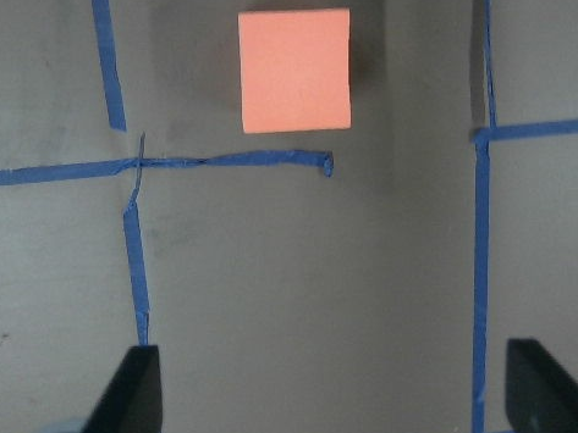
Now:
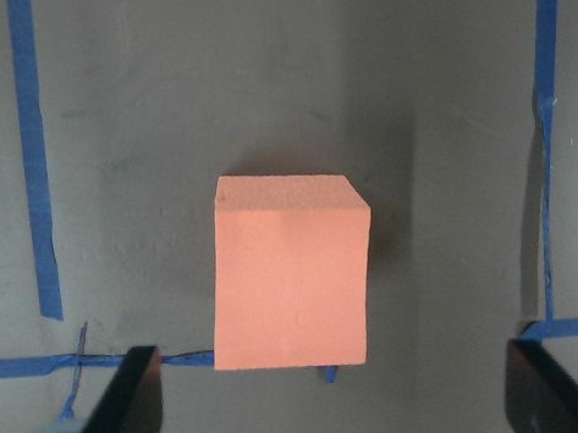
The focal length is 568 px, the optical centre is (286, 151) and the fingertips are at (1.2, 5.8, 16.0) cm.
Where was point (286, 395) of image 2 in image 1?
[295, 189]
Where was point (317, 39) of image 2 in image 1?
out of view
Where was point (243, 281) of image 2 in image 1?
[262, 67]
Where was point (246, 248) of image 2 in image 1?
[262, 44]
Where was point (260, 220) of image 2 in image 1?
[271, 24]
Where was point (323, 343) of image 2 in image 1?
[319, 111]
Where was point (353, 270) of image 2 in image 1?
[339, 57]
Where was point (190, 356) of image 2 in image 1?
[222, 158]
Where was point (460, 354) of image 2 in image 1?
[426, 153]
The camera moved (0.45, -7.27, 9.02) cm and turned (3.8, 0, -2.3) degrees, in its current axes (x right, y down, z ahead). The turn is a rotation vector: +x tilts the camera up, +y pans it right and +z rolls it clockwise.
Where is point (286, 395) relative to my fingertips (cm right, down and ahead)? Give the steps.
Same point in image 1: (295, 189)
Lens distortion: small
Without the rotation = (295, 189) rotated by (-3.8, 0, 2.3) degrees = (293, 227)
Disparity in y = 227 − 395 = -168 px
Pixels from centre = 227 − 151 = 76 px
Depth = (focal length × move down − pixels from centre × move ahead) ÷ disparity = (568 × (-7.27) − 76 × 9.02) ÷ (-168) = (-4129.36 − 685.52) ÷ (-168) = -4814.88 ÷ (-168) = 28.7 cm
Right of the camera = (x − centre x) × depth ÷ focal length = (286 − 286) × 28.7 ÷ 568 = 0.0 cm
Down from the camera = (y − centre y) × depth ÷ focal length = (395 − 151) × 28.7 ÷ 568 = 12.3 cm
Offset = (right, down, depth) − fingertips = (0.0, 12.3, 28.7) − (1.2, 5.8, 16.0) = (-1.2, 6.5, 12.7) cm
Between the fingers? no
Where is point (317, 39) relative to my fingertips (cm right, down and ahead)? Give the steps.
Same point in image 1: out of view, so can't triangulate
Depth by eye ≈ 25.4 cm
Right of the camera = (x − centre x) × depth ÷ focal length = (317 − 286) × 25.4 ÷ 568 = 1.4 cm
Down from the camera = (y − centre y) × depth ÷ focal length = (39 − 151) × 25.4 ÷ 568 = -5.0 cm
Offset = (right, down, depth) − fingertips = (1.4, -5.0, 25.4) − (1.2, 5.8, 16.0) = (0.2, -10.8, 9.4) cm
Between the fingers? no
